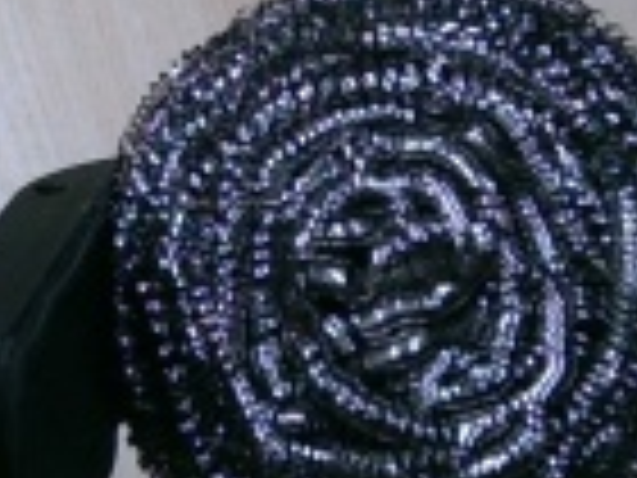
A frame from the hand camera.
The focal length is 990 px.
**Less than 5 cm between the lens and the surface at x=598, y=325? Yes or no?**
No

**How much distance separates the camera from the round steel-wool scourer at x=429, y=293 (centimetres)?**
Around 7.0 cm

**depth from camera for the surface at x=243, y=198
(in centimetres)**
Around 7.3 cm

